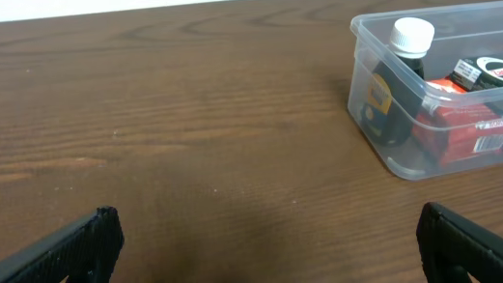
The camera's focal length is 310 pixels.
Q1. Along the approach axis only, how far from the fingertips to the bottle in cm?
A1. Around 16.2 centimetres.

Q2. Before grasping the bottle, should you move the gripper right? (yes/no)
A2. Yes.

